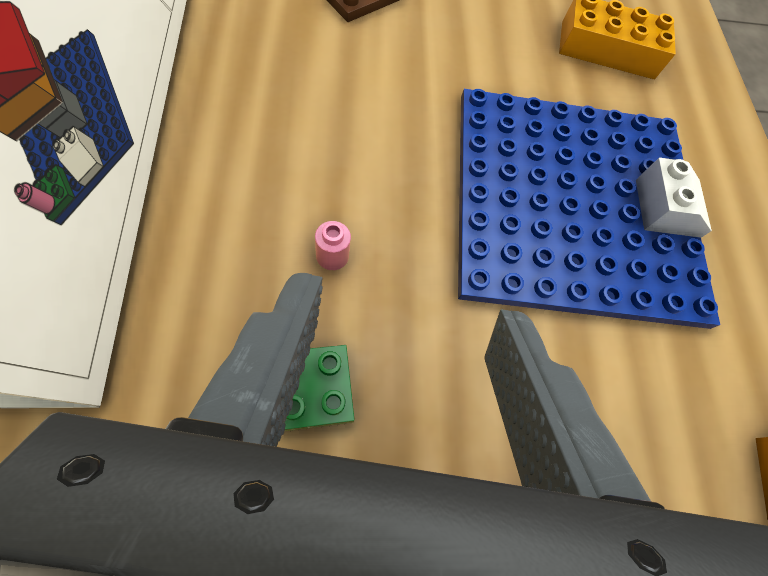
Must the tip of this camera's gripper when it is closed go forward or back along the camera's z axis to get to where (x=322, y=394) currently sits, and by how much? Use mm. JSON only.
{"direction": "forward", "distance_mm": 33}

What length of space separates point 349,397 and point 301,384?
20 mm

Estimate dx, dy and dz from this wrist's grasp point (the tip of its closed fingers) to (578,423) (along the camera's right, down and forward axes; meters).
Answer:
(0.036, 0.020, -0.052)

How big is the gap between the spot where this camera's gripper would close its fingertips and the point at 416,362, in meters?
0.054

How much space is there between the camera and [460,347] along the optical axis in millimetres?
206

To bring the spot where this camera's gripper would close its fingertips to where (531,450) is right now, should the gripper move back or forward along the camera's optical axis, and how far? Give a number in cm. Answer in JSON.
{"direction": "back", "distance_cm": 4.6}

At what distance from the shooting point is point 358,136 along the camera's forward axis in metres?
0.245

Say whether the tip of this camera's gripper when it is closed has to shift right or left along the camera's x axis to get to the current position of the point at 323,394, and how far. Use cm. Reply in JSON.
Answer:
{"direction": "left", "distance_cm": 3.2}

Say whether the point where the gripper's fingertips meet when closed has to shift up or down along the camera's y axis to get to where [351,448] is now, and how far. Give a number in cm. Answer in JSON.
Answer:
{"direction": "down", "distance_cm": 5.5}

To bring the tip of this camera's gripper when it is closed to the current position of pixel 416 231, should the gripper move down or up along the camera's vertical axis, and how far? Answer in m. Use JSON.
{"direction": "up", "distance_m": 0.038}

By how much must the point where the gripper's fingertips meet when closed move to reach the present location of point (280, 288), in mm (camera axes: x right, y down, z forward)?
(-55, -10, 55)

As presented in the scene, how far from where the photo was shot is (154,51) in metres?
0.232

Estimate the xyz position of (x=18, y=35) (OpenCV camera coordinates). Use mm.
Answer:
(-137, -94, 170)

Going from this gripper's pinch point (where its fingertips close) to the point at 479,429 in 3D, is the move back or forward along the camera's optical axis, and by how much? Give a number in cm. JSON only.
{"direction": "forward", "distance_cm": 4.1}

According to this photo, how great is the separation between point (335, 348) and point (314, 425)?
32 millimetres

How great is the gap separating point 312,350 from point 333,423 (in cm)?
3.1

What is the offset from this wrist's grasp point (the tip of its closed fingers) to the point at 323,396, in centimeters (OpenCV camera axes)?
(-3.1, 3.3, 2.8)

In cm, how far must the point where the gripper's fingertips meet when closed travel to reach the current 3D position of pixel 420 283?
6.6

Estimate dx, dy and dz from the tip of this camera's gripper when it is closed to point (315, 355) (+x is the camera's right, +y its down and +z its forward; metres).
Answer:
(-0.036, 0.018, 0.038)

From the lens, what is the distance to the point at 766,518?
19.2 centimetres
